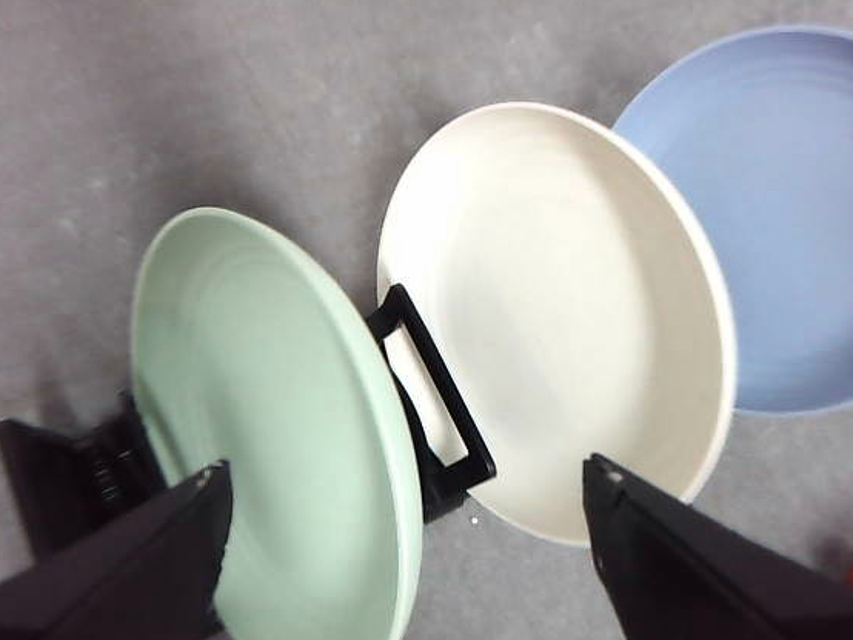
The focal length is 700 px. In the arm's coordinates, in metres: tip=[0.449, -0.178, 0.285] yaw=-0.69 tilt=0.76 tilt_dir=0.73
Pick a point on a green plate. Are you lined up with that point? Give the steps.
Green plate: at (262, 373)
Spot straight below the gripper: (356, 553)
Gap right in the image: about -0.042 m
Gap up in the image: about 0.077 m
Image right, in the arm's axes = (cos(yaw), sin(yaw)) = (cos(-0.69), sin(-0.69)) = (0.771, -0.637)
Image up, in the arm's axes = (-sin(yaw), cos(yaw)) = (0.637, 0.771)
Move = gap right * image right + gap up * image up = -0.042 * (0.771, -0.637) + 0.077 * (0.637, 0.771) = (0.017, 0.086) m
Target = tip + move = (0.449, -0.178) + (0.017, 0.086) = (0.466, -0.092) m
Length of the move = sqrt(0.017^2 + 0.086^2) = 0.088 m
Lined up (within 0.02 m)? 0.088 >= 0.02, so no
